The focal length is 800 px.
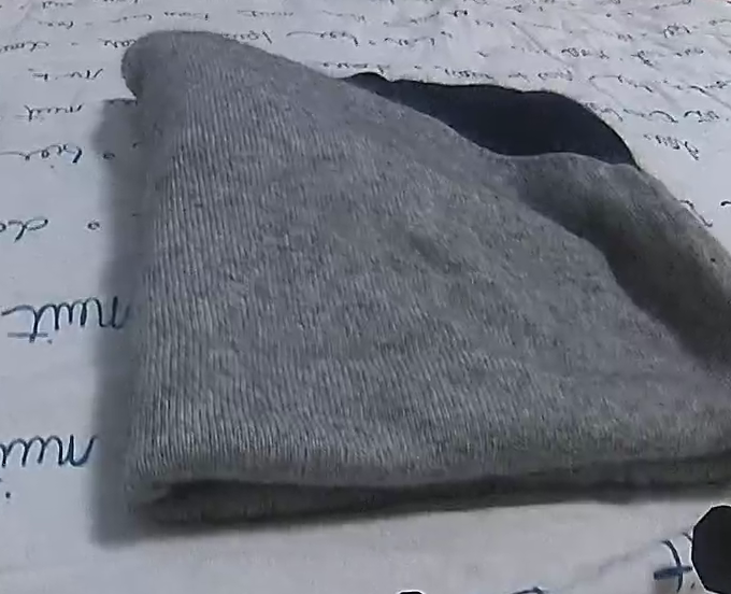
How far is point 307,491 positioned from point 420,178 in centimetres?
11.4

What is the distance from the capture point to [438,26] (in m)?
0.614

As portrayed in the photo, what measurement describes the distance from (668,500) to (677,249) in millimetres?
80

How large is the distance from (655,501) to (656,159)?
0.277 meters

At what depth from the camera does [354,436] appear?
18.4 centimetres

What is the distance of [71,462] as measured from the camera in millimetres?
191

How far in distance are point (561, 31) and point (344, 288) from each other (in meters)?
0.548

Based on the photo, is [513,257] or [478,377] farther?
[513,257]

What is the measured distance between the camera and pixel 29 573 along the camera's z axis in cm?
16.0

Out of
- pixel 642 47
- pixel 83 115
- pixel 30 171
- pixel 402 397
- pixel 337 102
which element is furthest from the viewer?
pixel 642 47

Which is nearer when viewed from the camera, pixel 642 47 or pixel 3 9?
pixel 3 9

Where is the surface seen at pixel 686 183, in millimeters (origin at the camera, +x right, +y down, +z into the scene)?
(181, -66, 420)

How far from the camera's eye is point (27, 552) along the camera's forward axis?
0.165m

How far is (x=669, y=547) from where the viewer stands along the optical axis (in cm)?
19.4

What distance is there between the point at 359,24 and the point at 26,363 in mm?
458

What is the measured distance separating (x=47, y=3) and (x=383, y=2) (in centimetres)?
28.9

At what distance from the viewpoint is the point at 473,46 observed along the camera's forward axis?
1.935ft

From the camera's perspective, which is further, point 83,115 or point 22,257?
point 83,115

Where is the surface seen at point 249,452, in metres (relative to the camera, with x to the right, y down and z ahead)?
(-0.025, 0.034, 0.171)

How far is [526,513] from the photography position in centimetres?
20.0

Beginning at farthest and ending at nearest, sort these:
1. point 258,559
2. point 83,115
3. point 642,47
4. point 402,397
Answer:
point 642,47 > point 83,115 > point 402,397 > point 258,559

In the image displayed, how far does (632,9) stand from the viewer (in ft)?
2.574

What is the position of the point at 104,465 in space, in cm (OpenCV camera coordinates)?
(-6.5, 4.2, 19.1)
